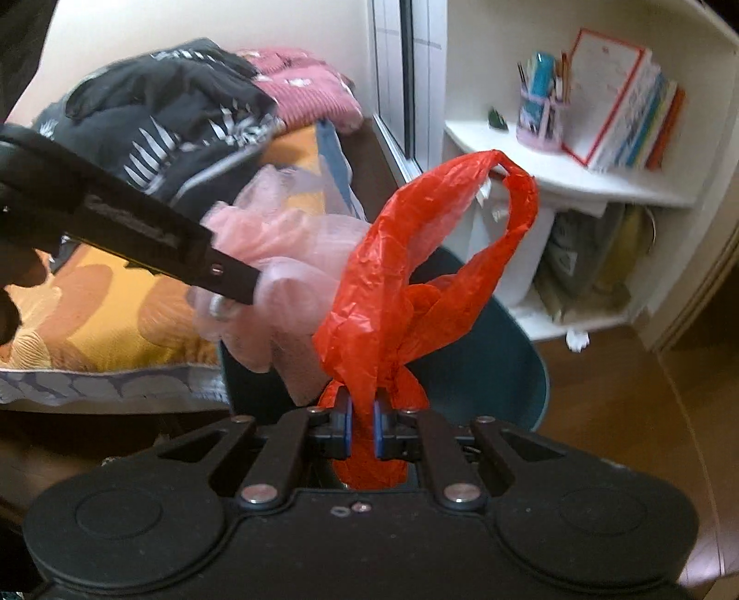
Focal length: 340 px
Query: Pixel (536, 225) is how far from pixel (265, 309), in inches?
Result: About 25.6 inches
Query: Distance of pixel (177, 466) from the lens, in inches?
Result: About 2.4 inches
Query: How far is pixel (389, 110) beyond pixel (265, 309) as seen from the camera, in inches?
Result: About 42.7 inches
